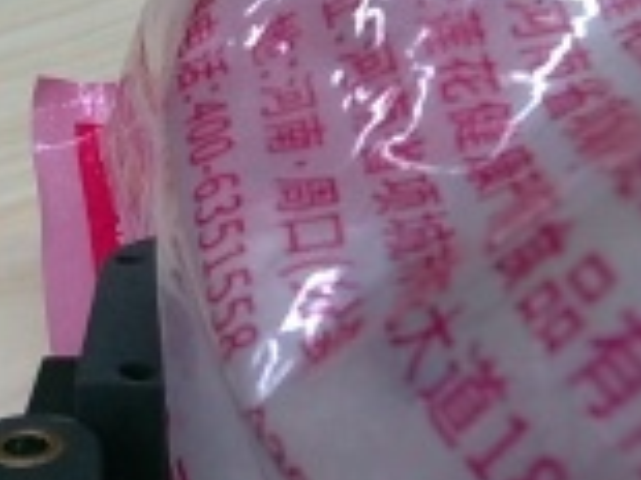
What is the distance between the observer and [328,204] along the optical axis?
0.08 metres

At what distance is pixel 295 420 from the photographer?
70 mm

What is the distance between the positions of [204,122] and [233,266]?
0.02m

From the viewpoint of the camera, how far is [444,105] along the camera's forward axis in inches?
3.23

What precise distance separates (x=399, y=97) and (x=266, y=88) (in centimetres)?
1.3

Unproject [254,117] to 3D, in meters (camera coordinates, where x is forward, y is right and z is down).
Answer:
(0.087, -0.007, -0.012)

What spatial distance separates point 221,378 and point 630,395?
0.116 ft

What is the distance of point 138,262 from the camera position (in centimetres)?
10.8

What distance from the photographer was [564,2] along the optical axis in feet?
0.27

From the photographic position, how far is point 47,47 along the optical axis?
10.64 inches

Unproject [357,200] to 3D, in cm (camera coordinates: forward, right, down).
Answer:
(7.9, 0.3, -0.3)

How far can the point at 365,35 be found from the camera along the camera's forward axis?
0.09 meters

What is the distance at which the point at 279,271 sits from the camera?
0.254ft

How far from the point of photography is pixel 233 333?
0.08m

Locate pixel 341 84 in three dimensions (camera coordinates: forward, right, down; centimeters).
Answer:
(8.6, 0.2, -1.4)

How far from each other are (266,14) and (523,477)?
5.5 centimetres
